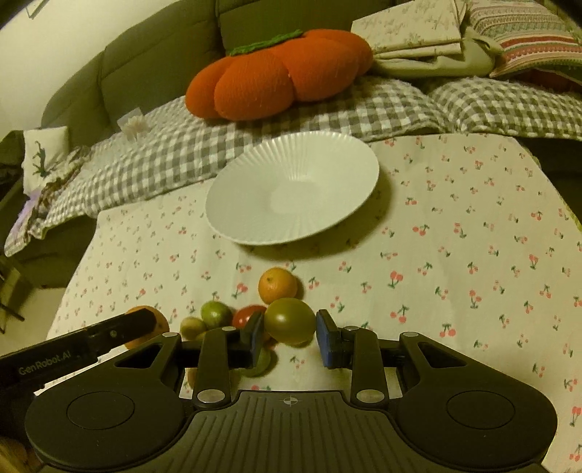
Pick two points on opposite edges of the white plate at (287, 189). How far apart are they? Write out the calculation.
Physical span ≈ 20.8 cm
Opposite edges: (205, 213), (377, 161)
Span in pixels = √((377 − 205)² + (213 − 161)²) = 180 px
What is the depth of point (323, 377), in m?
0.194
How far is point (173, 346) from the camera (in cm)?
8.1
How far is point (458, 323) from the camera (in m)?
0.187
